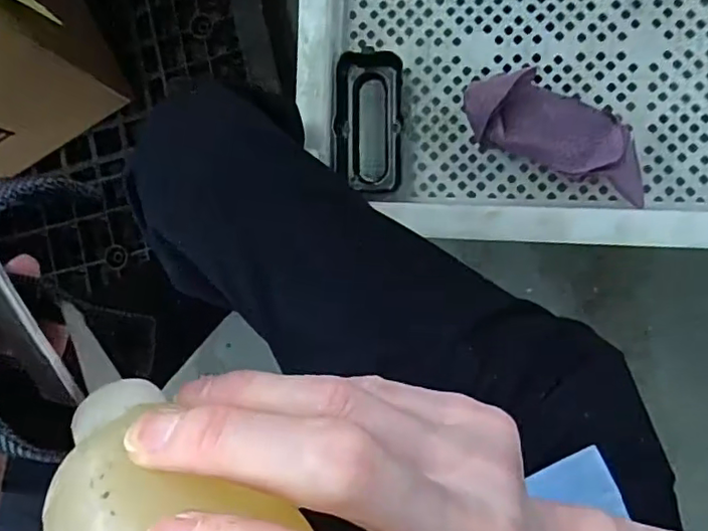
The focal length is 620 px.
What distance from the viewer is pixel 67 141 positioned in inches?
33.82

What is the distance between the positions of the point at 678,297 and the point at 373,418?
0.88 m

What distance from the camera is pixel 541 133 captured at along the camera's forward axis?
0.45 metres

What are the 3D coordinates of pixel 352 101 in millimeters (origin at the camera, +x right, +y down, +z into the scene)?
(-1, -130, 486)

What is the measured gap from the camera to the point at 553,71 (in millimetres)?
472

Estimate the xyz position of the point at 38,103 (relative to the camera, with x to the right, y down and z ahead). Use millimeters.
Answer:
(-402, -207, 772)

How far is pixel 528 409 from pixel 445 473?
219 millimetres

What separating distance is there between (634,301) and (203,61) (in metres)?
0.72

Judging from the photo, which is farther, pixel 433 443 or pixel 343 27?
pixel 343 27

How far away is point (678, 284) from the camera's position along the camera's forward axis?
0.91m

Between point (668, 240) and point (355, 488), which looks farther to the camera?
point (668, 240)

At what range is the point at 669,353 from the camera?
0.93 m

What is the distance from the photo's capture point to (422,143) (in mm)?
485

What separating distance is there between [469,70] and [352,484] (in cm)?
40.8

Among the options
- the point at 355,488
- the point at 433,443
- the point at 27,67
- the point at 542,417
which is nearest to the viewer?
the point at 355,488

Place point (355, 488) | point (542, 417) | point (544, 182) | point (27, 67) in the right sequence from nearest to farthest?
point (355, 488) < point (542, 417) < point (544, 182) < point (27, 67)

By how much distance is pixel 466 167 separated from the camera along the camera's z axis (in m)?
0.48

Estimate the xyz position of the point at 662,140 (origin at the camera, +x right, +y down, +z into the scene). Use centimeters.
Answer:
(22.7, -9.2, 46.2)

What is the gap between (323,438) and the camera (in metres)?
0.14

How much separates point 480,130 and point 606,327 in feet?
1.94

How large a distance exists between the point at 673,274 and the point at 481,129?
59.3 centimetres

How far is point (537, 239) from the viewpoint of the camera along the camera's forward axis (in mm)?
443

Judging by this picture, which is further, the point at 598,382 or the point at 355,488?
the point at 598,382
